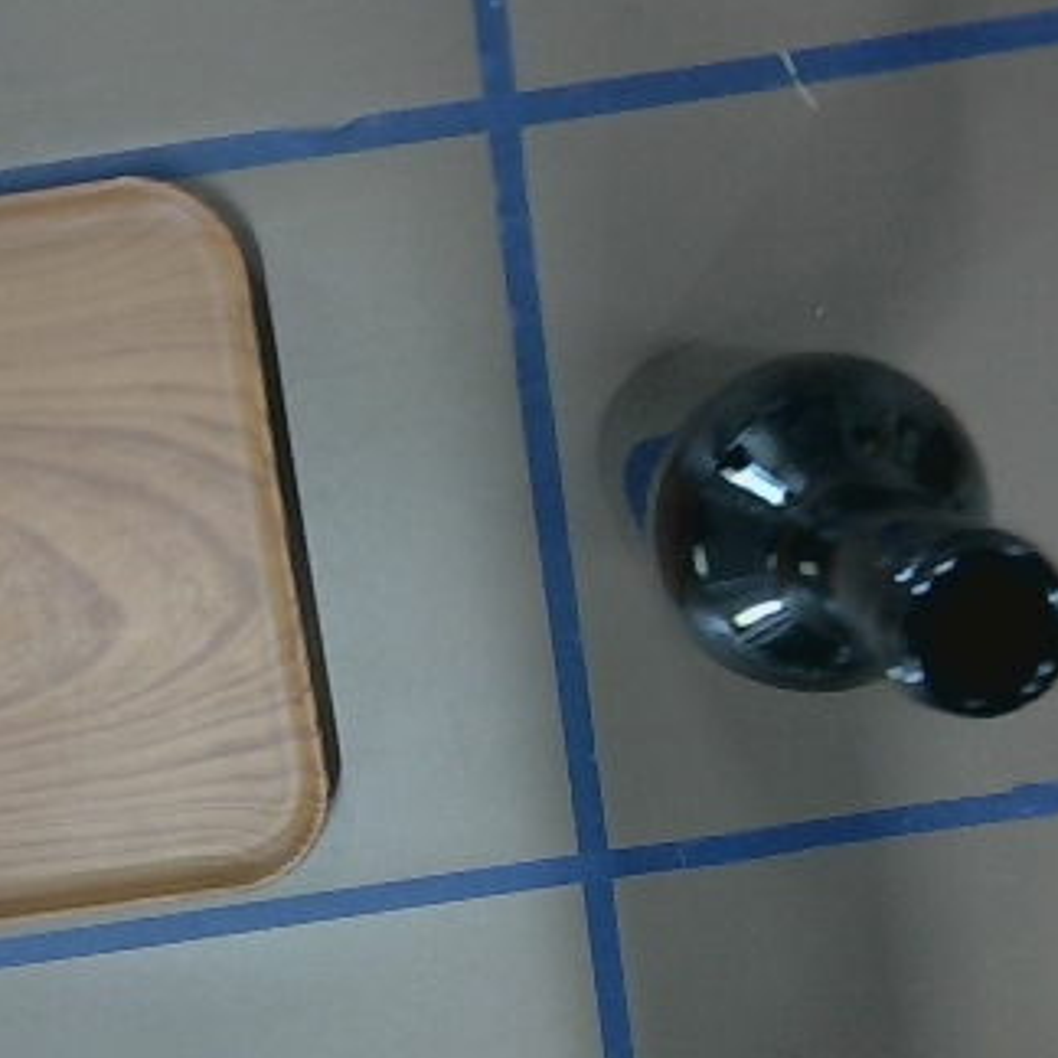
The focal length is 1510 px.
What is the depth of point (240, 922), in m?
0.48
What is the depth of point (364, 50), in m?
0.42
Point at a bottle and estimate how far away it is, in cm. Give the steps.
Location: (808, 507)
Opposite edges: (692, 633), (971, 445)
Apparent size = √((971 - 692)² + (633 - 445)²) = 336 px
Actual size ≈ 7.5 cm
Depth = focal length · actual size / apparent size = 1510 · 7.5 / 336 = 33.7 cm
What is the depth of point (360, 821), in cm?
47.1
